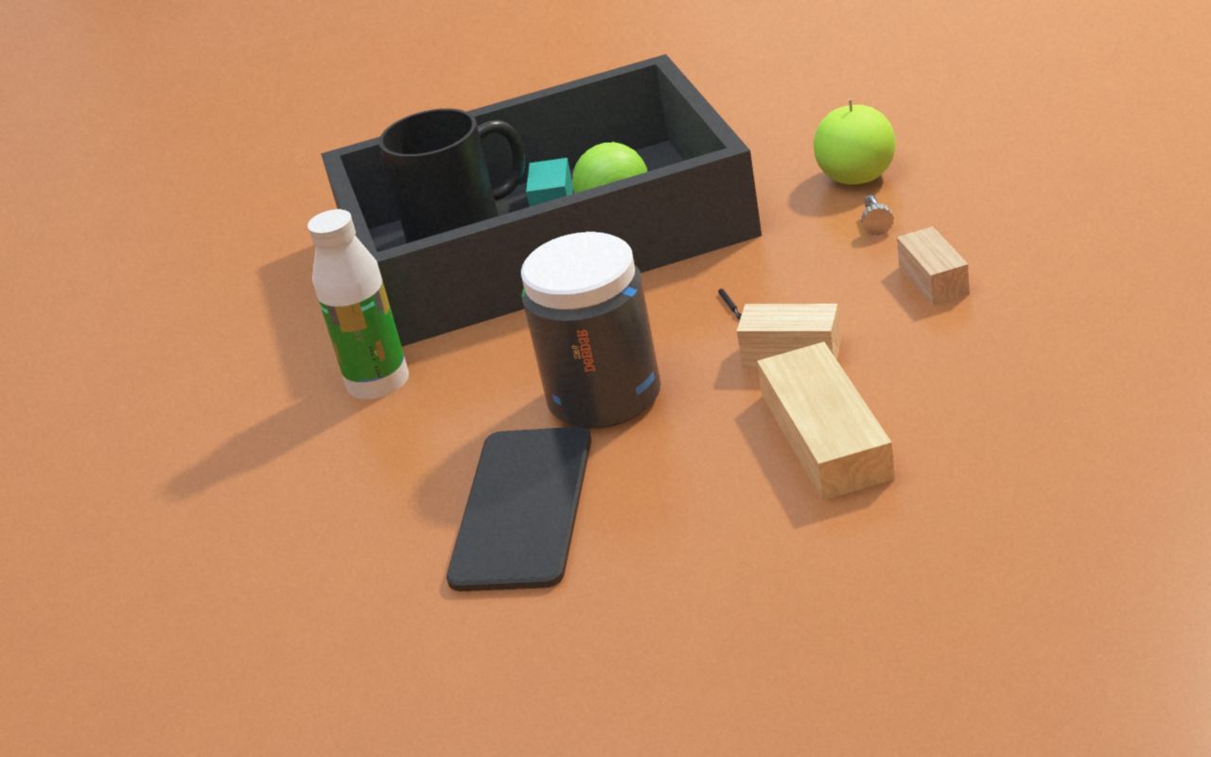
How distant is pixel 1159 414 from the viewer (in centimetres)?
105.8

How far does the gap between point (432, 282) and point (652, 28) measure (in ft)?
1.709

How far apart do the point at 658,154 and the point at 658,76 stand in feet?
0.216

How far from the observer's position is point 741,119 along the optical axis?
1472mm

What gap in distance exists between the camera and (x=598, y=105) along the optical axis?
1.421 metres

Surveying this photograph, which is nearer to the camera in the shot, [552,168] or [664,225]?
[664,225]

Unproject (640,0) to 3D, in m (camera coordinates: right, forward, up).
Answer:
(0.036, 1.719, 0.382)

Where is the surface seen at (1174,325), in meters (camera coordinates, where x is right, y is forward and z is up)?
(0.378, 1.129, 0.035)

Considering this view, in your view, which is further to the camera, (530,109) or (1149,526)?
(530,109)

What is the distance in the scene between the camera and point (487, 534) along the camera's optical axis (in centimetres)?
106.1

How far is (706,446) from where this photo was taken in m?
1.109

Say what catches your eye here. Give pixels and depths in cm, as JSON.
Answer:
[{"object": "block", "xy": [826, 421], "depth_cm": 106.1}, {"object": "jar", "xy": [590, 329], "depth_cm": 109.2}]

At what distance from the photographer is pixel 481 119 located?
4.582 ft

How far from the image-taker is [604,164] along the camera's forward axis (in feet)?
4.349

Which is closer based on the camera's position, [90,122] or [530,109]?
[530,109]

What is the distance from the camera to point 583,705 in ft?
3.083

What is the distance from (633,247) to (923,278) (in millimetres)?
222

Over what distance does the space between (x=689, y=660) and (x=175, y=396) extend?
0.503 metres
